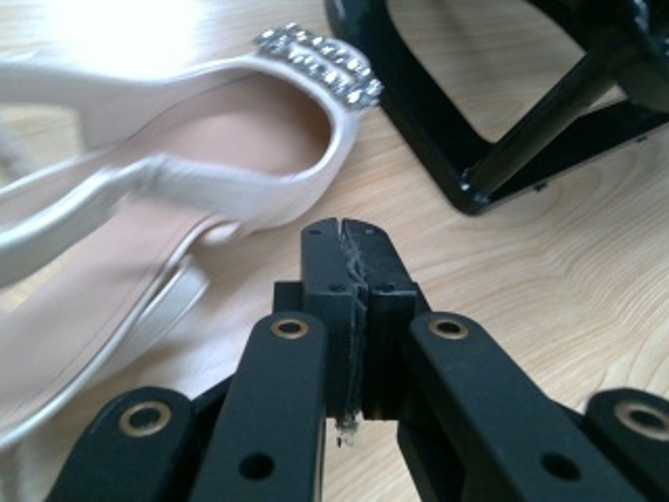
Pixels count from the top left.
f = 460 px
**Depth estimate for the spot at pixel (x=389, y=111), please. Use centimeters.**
25.7

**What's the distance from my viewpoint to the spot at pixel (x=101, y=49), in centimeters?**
20.8

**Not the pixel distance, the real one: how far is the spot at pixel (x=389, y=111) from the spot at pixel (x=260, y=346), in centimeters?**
21.3

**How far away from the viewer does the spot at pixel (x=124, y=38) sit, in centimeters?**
21.6

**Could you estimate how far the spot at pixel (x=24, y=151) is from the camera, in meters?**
0.170

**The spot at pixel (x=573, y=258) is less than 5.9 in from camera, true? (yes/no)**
No.

